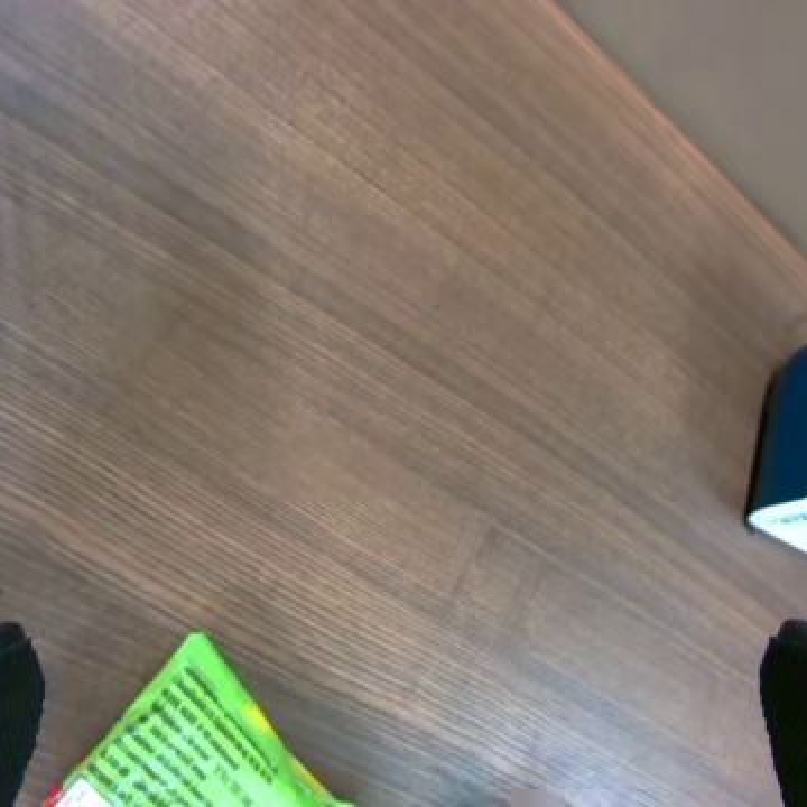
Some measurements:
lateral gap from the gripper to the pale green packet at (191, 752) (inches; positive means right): -3
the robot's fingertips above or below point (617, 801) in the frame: above
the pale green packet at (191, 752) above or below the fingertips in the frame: below
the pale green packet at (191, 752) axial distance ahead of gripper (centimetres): 9
